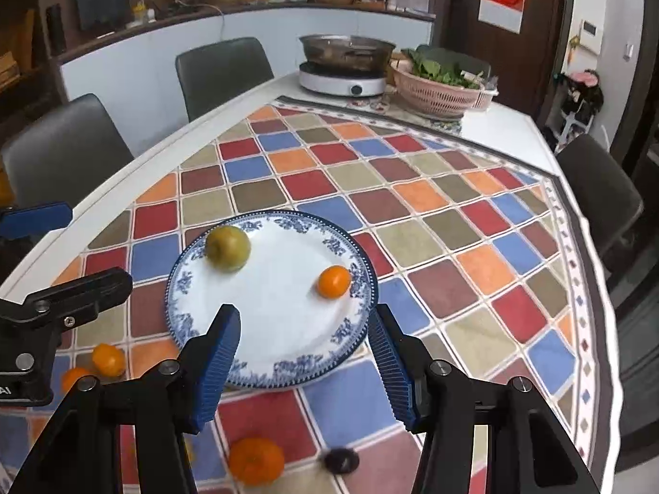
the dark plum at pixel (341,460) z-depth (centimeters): 16.5
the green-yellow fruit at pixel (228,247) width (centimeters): 5.1
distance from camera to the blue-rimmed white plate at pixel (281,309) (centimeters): 28.3
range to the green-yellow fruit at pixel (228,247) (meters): 0.292
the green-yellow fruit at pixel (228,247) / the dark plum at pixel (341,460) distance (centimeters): 22.1
